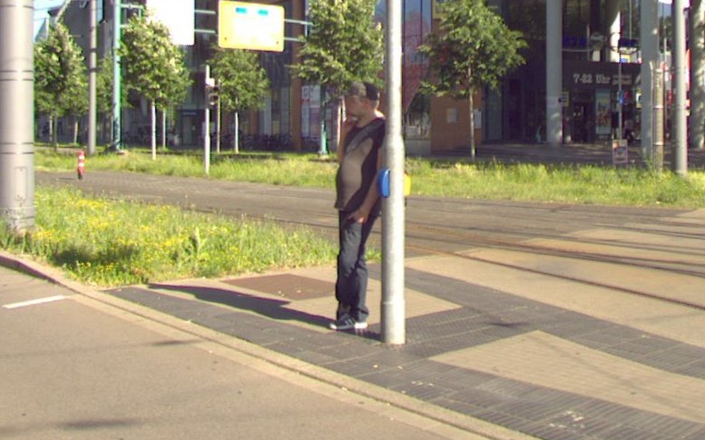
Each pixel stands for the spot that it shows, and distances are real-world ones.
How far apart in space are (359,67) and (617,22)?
34135mm

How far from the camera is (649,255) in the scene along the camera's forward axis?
12035 millimetres

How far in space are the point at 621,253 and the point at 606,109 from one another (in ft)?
134

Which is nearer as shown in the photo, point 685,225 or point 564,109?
point 685,225

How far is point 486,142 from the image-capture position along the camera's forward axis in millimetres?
50382

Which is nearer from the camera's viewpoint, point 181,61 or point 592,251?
point 592,251

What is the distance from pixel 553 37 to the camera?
152 feet

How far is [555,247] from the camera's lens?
41.8 feet

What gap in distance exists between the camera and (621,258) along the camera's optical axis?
38.4 ft

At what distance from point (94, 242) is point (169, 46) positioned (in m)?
26.4

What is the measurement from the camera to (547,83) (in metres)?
46.9

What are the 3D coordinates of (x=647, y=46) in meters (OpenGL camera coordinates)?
(13.24, 7.51, -39.69)

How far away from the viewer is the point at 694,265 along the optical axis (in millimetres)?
11031

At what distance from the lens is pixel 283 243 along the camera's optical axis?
11.9m

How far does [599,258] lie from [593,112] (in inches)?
1884

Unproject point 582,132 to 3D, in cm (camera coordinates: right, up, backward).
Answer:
(1484, 546, -5794)

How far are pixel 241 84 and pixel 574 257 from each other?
4304 cm

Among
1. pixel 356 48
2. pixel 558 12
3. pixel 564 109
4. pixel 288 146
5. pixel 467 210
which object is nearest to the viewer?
pixel 467 210

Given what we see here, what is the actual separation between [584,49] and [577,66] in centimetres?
176

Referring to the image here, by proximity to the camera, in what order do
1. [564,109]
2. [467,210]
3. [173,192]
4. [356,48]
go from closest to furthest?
[467,210]
[173,192]
[356,48]
[564,109]

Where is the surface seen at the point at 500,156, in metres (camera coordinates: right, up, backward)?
(7.48, 3.11, -45.48)

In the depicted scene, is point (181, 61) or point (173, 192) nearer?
point (173, 192)

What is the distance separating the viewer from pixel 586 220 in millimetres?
16544
